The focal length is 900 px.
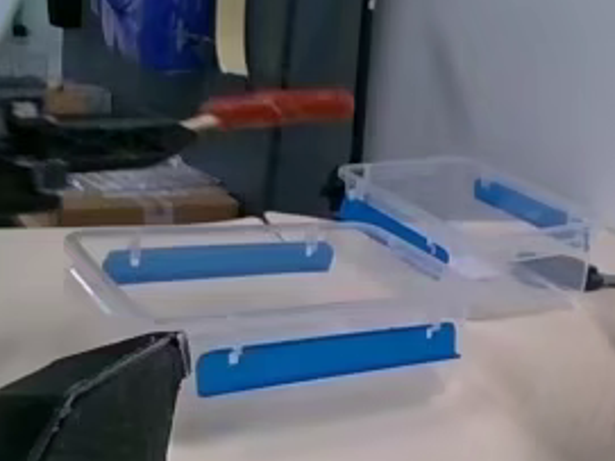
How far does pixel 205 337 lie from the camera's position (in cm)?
41.0

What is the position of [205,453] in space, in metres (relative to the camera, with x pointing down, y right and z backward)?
(0.107, -0.048, -0.434)

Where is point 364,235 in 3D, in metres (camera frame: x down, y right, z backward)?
(0.004, 0.042, -0.657)

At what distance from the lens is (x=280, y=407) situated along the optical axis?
48.9 centimetres

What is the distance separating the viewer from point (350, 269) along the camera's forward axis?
65.2 cm

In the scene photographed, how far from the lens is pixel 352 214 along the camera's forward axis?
2.351 feet

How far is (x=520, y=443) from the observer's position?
47.5 centimetres

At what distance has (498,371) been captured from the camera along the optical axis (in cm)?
57.3

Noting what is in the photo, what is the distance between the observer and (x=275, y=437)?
0.46 metres

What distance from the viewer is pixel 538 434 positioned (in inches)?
19.11

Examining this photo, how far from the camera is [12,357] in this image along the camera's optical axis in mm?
504

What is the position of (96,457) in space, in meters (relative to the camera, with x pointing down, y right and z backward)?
(0.019, -0.018, -0.078)
